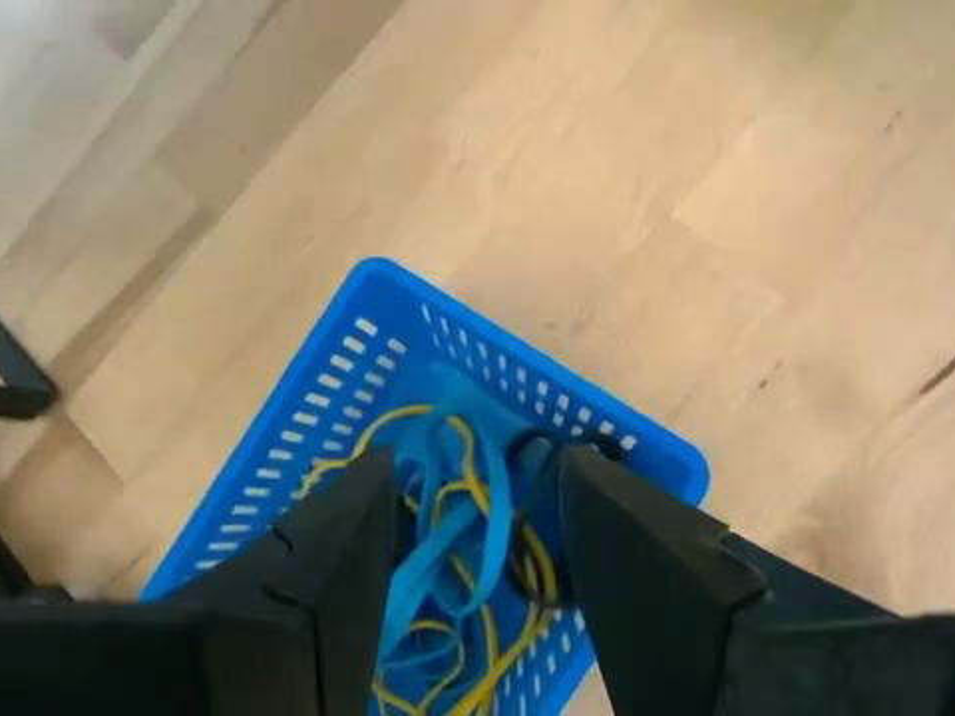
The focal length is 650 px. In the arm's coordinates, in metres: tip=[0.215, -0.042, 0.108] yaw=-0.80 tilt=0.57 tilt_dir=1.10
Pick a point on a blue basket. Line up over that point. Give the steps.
Blue basket: at (394, 327)
Where the gripper would land: (508, 479)
Error right in the picture ~ -0.038 m
Error up in the picture ~ 0.050 m
Picture right, in the arm's axes = (cos(yaw), sin(yaw)) = (cos(-0.80), sin(-0.80)) = (0.697, -0.717)
Picture up, in the arm's axes = (-sin(yaw), cos(yaw)) = (0.717, 0.697)
Move = error right * picture right + error up * picture up = -0.038 * (0.697, -0.717) + 0.050 * (0.717, 0.697) = (0.009, 0.062) m
Target = tip + move = (0.215, -0.042) + (0.009, 0.062) = (0.224, 0.020) m
Distance to move = sqrt(0.009**2 + 0.062**2) = 0.063 m
Lined up before the move (within 0.02 m)? 0.063 >= 0.02, so no
